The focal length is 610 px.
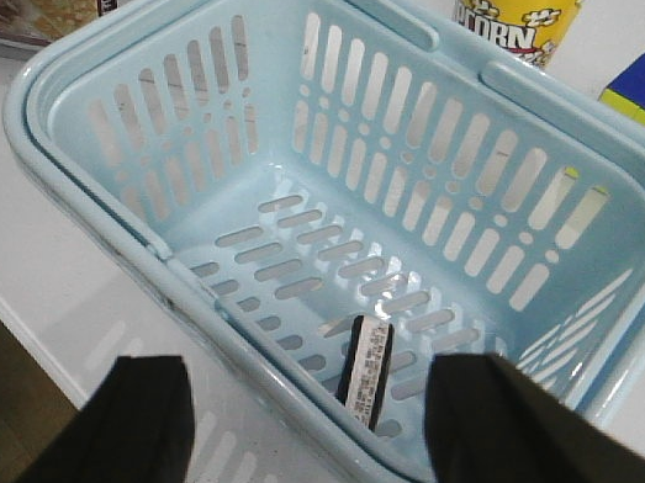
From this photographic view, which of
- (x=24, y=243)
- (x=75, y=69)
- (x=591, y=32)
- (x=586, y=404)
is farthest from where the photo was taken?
(x=591, y=32)

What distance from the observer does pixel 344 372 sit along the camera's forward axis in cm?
37.1

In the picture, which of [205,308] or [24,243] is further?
[24,243]

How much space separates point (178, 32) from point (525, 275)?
0.886 ft

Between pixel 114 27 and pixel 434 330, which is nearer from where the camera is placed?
pixel 114 27

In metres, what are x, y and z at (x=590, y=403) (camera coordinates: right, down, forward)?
(0.100, 0.061, 0.235)

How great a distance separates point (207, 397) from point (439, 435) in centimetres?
33.2

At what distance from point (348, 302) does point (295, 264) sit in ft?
0.17

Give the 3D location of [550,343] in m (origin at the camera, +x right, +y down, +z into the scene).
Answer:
(0.131, 0.058, 0.358)

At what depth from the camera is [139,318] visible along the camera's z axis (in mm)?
442

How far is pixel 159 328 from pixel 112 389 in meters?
0.35

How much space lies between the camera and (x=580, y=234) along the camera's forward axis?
1.178 feet

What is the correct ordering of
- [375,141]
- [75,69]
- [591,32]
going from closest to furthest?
[75,69] < [375,141] < [591,32]

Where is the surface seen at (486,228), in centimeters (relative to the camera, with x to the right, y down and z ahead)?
(10.8, -0.9, 40.8)

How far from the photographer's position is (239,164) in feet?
1.61

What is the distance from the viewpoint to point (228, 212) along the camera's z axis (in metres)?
0.49

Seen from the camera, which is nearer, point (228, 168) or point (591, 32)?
point (228, 168)

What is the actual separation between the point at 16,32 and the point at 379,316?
0.43m

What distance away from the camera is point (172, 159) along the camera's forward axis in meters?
0.42

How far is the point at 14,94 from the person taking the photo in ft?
0.98

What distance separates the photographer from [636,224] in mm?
320

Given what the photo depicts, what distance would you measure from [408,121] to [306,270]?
5.45 inches

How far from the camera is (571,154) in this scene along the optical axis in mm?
334
